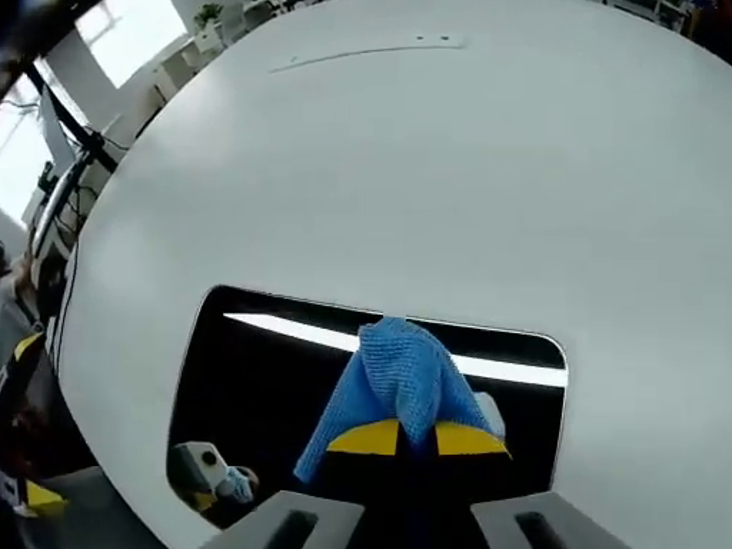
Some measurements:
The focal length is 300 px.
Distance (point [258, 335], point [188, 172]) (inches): 10.6
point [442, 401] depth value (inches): 3.8
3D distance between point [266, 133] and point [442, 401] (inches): 12.1
